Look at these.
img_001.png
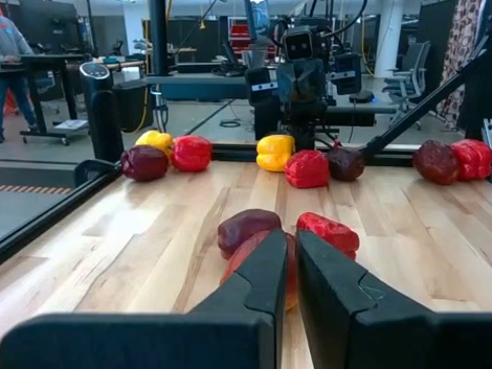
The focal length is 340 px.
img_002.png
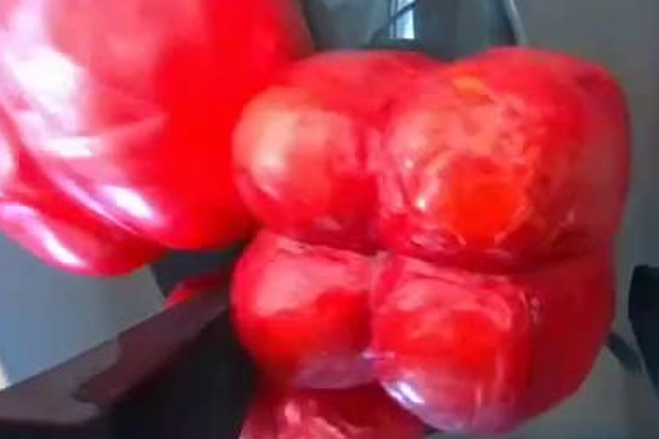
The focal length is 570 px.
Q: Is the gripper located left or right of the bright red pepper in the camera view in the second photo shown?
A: right
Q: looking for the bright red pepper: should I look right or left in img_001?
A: right
